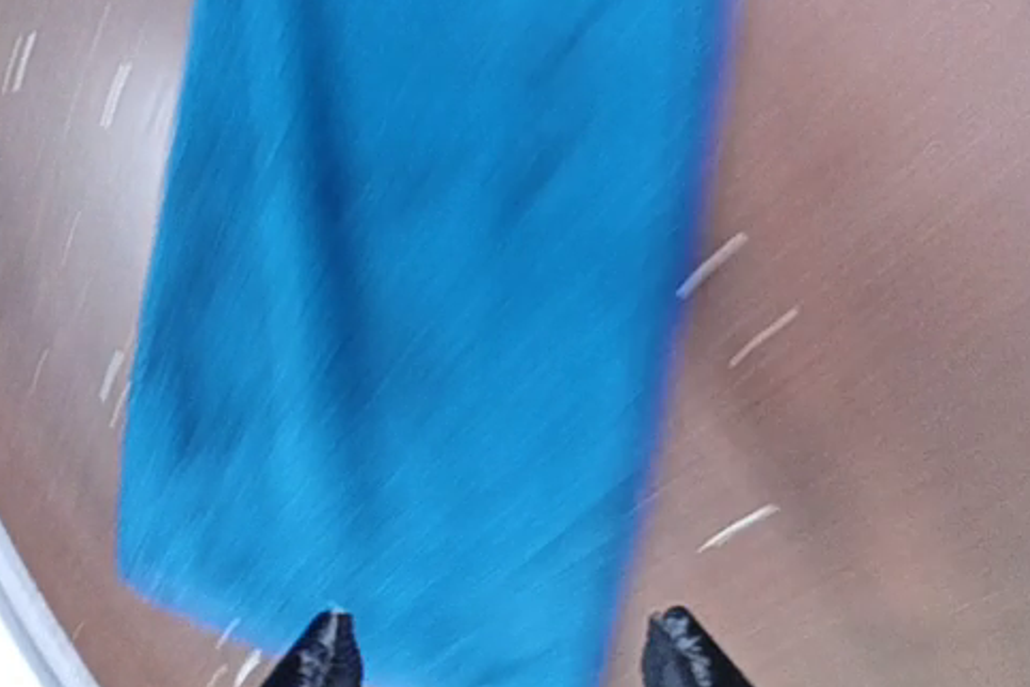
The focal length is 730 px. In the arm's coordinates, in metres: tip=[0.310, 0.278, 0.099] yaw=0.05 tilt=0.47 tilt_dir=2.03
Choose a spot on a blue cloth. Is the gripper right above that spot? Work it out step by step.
Blue cloth: at (444, 135)
Where the gripper would land: (567, 481)
Gap right in the image ≈ -0.029 m
Gap up in the image ≈ 0.087 m
Image right, in the arm's axes = (cos(yaw), sin(yaw)) = (cos(0.05), sin(0.05)) = (0.999, 0.050)
Image up, in the arm's axes = (-sin(yaw), cos(yaw)) = (-0.050, 0.999)
Move = gap right × image right + gap up × image up = -0.029 × (0.999, 0.050) + 0.087 × (-0.050, 0.999) = (-0.033, 0.085) m
New position = tip + move = (0.310, 0.278) + (-0.033, 0.085) = (0.277, 0.363) m
Distance to move = √((-0.033)² + 0.085²) = 0.091 m
Lined up (within 0.02 m)? 0.091 ≥ 0.02, so no
